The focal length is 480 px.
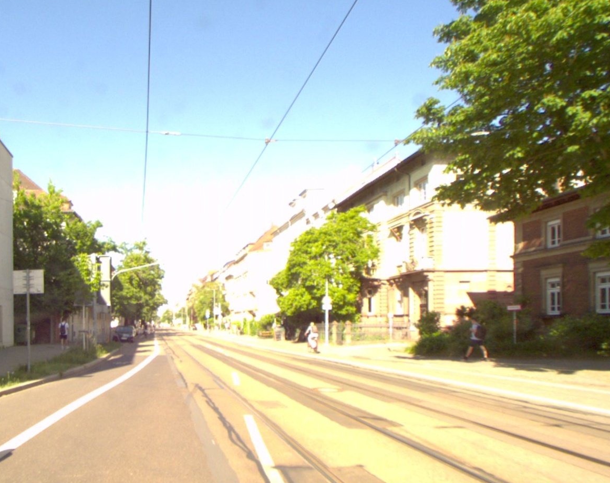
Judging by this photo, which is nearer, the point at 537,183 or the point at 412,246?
the point at 537,183

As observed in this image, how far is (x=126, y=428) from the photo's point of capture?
699 cm

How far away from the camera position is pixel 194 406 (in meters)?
8.92

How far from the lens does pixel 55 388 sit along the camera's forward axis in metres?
11.9

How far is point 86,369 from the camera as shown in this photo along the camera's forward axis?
635 inches

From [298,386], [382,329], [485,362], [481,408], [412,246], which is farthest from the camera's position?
[382,329]

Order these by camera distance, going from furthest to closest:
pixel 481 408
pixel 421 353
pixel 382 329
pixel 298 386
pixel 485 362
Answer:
pixel 382 329, pixel 421 353, pixel 485 362, pixel 298 386, pixel 481 408

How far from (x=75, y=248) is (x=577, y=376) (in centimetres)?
3035

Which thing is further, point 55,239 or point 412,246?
point 412,246

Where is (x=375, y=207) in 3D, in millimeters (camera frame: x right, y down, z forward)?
(5206, -2531, 43864)

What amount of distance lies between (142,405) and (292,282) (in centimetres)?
3074

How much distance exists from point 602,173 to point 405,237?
957 inches

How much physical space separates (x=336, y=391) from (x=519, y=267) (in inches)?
817

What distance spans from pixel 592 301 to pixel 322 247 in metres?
16.1

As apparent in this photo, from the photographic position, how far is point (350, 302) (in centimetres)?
4360

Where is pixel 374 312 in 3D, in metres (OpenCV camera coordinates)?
(5.16, 5.91, 41.29)

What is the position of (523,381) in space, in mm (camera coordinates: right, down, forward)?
(5963, 4123, 15321)

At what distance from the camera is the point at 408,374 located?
15.9 metres

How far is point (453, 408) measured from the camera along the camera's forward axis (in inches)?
383

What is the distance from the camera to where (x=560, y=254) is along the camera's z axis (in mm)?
27036

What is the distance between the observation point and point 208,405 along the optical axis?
29.2ft

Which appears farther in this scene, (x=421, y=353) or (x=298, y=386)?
(x=421, y=353)

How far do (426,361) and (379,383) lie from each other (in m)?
8.87
